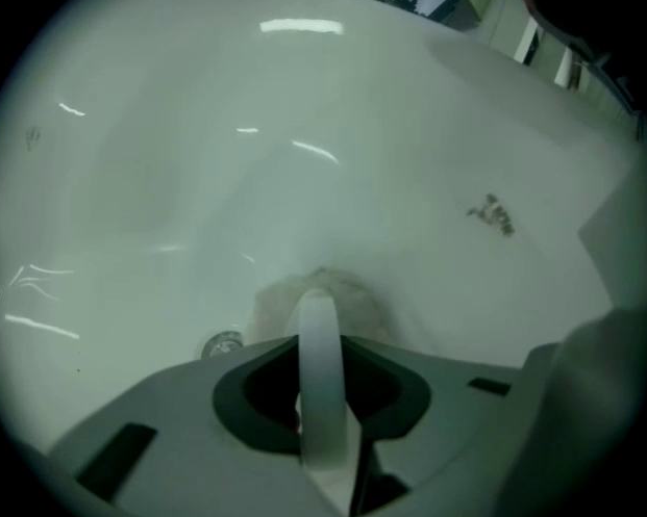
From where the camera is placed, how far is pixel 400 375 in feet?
0.168

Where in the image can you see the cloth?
(276, 310)

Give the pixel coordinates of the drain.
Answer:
[223,345]

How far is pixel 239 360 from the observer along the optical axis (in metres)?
0.058

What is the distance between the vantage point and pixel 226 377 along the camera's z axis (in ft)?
0.150

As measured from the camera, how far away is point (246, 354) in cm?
6.5

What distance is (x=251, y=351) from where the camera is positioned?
0.069 metres
